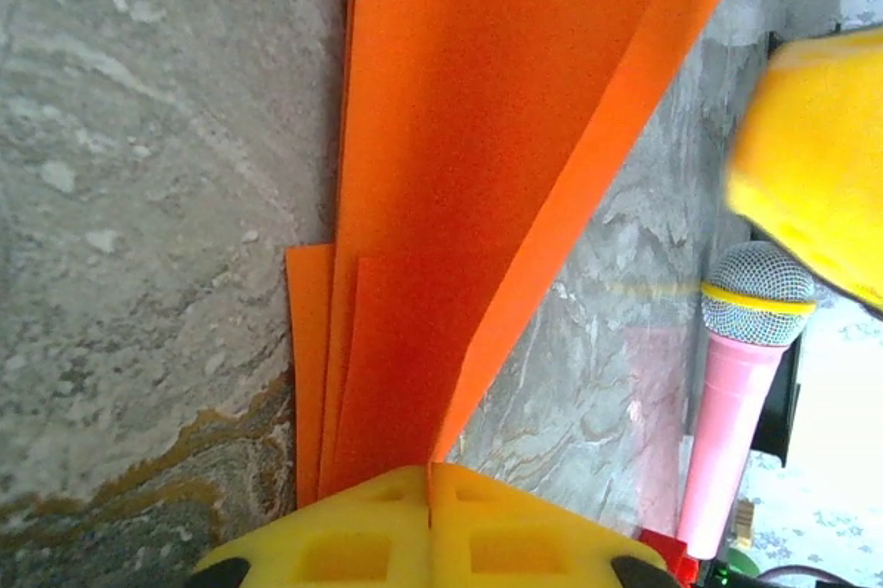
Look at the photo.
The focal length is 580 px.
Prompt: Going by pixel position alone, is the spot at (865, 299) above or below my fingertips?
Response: above

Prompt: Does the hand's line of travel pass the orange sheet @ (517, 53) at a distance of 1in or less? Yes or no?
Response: no

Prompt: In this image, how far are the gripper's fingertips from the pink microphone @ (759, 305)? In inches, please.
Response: 10in

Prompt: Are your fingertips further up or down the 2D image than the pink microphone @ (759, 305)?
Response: down

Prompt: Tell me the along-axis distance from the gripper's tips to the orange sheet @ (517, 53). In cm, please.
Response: 2cm

